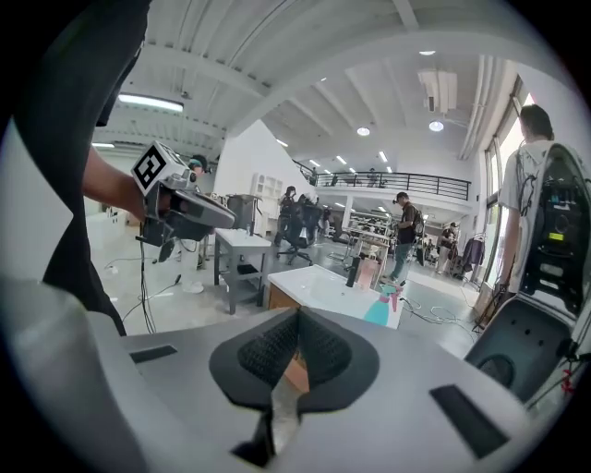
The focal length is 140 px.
between the spray bottle at (379, 309) and the spot at (175, 203) which is further from camera
=> spray bottle at (379, 309)
What's the length of the vector from the spray bottle at (379, 309) to the spot at (409, 157)? (in feet) Number only.
=> 25
How far does the spot at (409, 157) lie from the point of view of this shot? (in feet) Number only.
=> 16
Work out how far the spot at (220, 317) is from the camera's viewpoint. (in feet) Number only.
=> 4
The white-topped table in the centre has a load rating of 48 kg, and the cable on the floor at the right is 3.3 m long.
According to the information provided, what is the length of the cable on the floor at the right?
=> The cable on the floor at the right is 3.3 m long.
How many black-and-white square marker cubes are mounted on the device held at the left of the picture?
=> There is one marker cube mounted on the device.
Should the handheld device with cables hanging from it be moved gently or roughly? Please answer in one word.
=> Gently
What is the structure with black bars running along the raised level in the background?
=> A black railing
